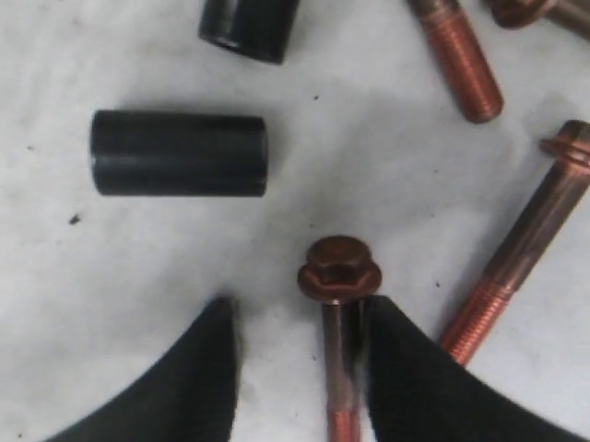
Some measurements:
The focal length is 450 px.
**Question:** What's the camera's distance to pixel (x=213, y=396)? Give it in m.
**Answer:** 0.087 m

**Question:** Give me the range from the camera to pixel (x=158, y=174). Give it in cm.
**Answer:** 8.6 cm

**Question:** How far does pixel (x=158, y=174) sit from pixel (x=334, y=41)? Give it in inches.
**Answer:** 1.9 in

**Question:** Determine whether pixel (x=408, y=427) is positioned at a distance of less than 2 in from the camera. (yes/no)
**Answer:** No

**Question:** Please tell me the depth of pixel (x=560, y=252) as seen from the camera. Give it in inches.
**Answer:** 5.1 in

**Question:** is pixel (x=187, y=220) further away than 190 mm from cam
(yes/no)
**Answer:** No

